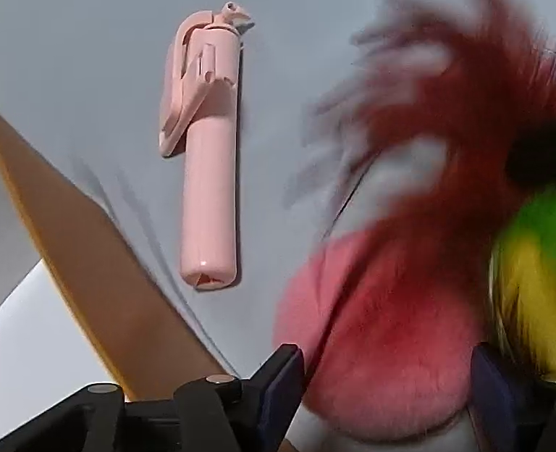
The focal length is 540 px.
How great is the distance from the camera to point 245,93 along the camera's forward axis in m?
0.305

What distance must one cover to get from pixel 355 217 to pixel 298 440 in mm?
103

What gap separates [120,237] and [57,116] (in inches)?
5.34

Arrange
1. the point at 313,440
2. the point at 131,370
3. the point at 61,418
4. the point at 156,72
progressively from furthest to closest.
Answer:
the point at 156,72 > the point at 313,440 > the point at 131,370 > the point at 61,418

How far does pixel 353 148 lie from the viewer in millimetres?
265

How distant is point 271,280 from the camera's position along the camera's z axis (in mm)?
249

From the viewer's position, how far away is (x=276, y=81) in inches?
11.88

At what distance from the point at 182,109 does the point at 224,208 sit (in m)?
0.055

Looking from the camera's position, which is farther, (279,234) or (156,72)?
(156,72)

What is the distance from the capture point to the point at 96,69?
0.362 m

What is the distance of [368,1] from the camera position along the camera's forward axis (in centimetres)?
31.0

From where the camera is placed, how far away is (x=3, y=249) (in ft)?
0.874

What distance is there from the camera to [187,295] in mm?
259

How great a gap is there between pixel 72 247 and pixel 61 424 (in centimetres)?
10.9

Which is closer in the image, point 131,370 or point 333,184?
point 131,370

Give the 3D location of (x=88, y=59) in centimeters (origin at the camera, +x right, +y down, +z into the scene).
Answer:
(-14.4, -12.0, 37.1)

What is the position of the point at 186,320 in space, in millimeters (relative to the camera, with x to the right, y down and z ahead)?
(-44, 44, 251)
